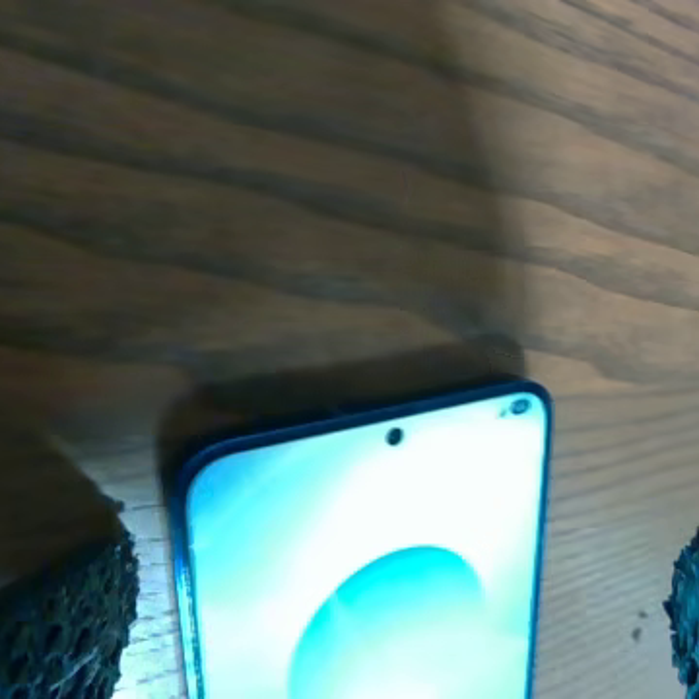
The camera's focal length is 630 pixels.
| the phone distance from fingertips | 0.7 inches |
